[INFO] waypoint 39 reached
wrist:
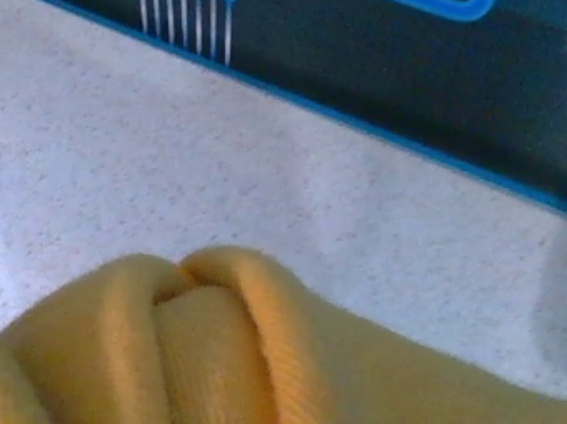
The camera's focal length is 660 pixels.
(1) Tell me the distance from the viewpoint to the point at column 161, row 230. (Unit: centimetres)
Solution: ~57.8 cm
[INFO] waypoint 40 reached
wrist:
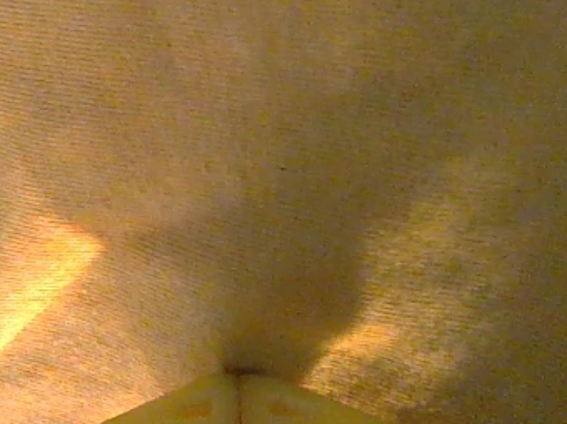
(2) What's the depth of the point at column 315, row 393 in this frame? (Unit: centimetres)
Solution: ~8.5 cm
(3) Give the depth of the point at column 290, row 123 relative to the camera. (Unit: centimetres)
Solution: ~7.7 cm
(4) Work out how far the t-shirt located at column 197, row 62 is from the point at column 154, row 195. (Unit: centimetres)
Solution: ~1.9 cm
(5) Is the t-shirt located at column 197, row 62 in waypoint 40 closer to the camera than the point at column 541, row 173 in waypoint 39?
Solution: Yes
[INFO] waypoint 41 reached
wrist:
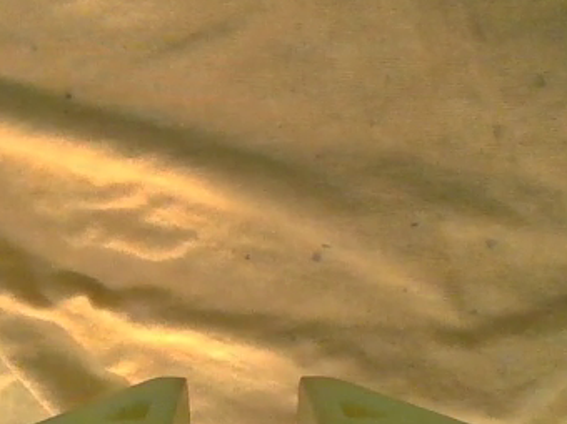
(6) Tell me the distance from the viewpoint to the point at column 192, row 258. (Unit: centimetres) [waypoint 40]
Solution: ~8.8 cm
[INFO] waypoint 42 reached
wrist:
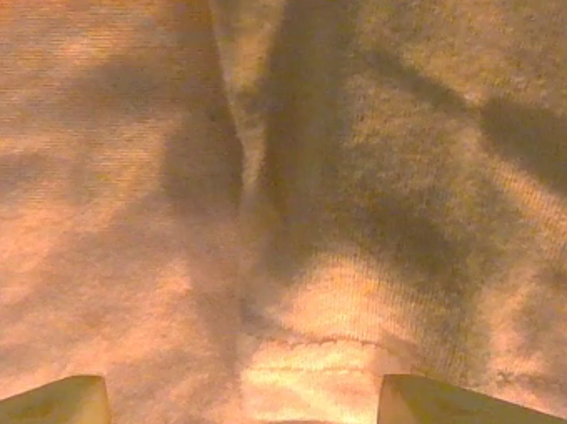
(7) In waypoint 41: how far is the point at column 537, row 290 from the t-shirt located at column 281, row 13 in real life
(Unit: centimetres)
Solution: ~9.8 cm
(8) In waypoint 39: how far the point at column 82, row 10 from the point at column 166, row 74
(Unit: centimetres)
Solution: ~16.0 cm
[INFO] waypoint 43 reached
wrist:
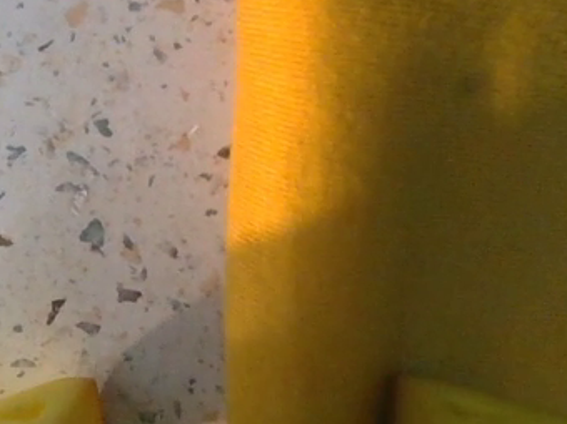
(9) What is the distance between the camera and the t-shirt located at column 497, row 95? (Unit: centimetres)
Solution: ~8.2 cm
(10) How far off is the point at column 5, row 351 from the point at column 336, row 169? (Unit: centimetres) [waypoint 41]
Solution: ~16.2 cm
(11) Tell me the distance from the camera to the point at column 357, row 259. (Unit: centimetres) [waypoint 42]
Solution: ~10.9 cm
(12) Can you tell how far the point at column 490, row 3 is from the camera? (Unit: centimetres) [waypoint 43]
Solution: ~7.9 cm
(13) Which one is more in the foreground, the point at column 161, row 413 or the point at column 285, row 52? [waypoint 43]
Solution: The point at column 285, row 52
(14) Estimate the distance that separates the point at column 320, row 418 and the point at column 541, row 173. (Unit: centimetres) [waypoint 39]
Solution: ~60.4 cm
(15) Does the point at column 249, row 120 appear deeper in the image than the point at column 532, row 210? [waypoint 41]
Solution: Yes
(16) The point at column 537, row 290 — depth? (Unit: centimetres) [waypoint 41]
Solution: ~16.9 cm
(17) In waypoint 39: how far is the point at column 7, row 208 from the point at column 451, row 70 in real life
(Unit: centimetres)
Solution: ~42.0 cm
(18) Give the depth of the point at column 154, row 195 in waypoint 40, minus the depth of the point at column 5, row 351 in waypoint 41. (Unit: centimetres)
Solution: -17.2 cm
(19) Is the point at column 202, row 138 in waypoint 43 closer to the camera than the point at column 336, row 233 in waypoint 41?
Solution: Yes
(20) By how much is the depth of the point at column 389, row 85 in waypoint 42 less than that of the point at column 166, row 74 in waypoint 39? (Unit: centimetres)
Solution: 58.6 cm
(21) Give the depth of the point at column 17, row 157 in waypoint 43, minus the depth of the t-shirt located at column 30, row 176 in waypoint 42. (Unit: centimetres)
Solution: -4.3 cm
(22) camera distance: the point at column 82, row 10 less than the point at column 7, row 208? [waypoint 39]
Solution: No
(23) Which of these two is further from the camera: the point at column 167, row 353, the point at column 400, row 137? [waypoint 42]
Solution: The point at column 167, row 353
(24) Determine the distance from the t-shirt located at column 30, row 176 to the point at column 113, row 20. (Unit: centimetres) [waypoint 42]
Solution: ~3.5 cm
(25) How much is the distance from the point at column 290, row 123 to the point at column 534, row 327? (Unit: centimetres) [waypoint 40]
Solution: ~3.7 cm
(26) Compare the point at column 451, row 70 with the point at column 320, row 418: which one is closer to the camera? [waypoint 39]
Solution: The point at column 320, row 418
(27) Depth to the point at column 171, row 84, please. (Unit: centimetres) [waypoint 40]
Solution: ~8.0 cm
